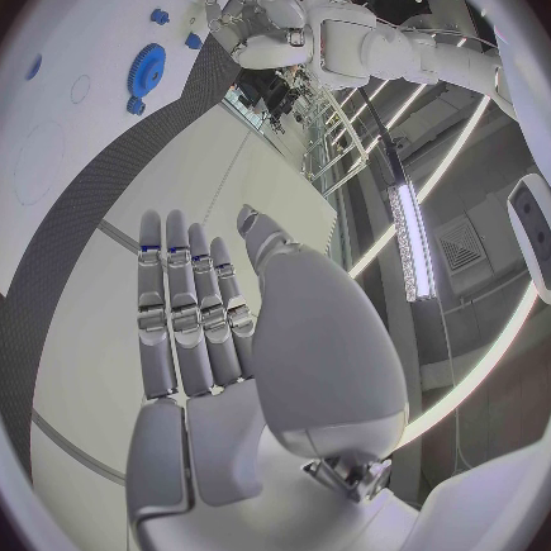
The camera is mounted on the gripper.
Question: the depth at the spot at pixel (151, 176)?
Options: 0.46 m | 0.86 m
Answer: 0.86 m

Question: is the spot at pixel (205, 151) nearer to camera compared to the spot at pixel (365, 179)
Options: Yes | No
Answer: Yes

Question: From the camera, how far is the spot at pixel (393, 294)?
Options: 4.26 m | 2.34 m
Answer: 2.34 m

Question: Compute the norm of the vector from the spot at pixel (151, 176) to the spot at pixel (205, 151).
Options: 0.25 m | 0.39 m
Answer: 0.39 m

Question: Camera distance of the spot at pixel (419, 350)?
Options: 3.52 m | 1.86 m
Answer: 1.86 m

